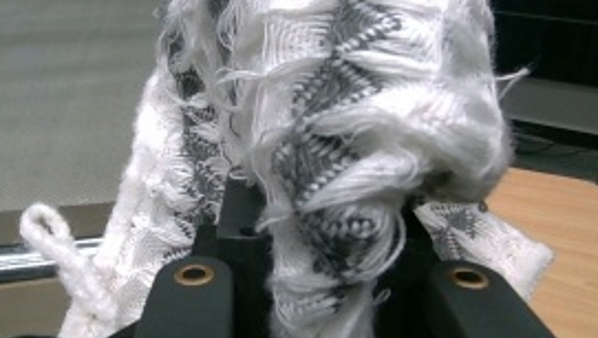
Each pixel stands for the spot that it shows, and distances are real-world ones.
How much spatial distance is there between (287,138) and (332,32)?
0.058ft

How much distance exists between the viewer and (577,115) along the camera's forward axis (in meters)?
1.567

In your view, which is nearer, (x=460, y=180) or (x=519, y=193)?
(x=460, y=180)

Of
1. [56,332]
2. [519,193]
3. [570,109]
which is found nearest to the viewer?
[56,332]

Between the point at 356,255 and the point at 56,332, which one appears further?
the point at 56,332

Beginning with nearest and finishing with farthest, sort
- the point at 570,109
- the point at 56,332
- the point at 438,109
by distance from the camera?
the point at 438,109 < the point at 56,332 < the point at 570,109

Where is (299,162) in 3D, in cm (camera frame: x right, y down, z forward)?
(0.0, -0.1, 7.1)

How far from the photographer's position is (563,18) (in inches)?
58.92

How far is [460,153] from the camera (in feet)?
0.231

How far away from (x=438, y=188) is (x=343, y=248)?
0.057 feet

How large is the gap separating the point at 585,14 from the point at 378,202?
5.531ft

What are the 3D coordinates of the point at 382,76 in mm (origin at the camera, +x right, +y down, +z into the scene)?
(12, -13, 71)

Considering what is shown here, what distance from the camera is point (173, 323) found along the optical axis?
6.1 centimetres

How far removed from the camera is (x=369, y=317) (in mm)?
78

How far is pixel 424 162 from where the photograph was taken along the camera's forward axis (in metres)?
0.071

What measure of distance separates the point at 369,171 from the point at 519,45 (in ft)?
5.659

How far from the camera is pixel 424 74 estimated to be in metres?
0.071

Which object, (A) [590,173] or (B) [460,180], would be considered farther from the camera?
(A) [590,173]

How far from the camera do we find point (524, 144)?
1677 millimetres

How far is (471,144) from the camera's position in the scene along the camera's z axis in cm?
7.0

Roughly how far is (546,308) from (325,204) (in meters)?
0.351

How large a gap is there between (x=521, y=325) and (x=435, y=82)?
3.5 cm

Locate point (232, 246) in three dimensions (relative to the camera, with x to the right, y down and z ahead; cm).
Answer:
(-1.1, 1.3, 7.8)
